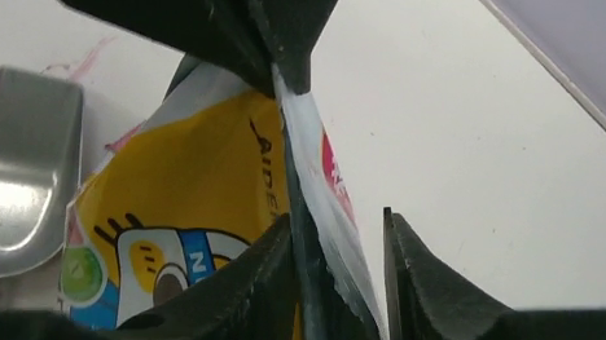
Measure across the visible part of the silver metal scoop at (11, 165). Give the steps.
Real size ≈ 13.5 cm
Endpoints: (8, 276), (15, 70)
Size in the image = sqrt((15 - 8)^2 + (276 - 70)^2) = 206 px
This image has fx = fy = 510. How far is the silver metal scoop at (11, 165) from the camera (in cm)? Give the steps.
Distance = focal length * real size / size in the image = 510 * 13.5 / 206 = 33.4 cm
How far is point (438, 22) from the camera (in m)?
0.592
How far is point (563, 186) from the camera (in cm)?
63.6
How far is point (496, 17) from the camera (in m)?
0.648
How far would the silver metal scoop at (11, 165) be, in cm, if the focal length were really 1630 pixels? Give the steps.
Distance = focal length * real size / size in the image = 1630 * 13.5 / 206 = 106.8 cm
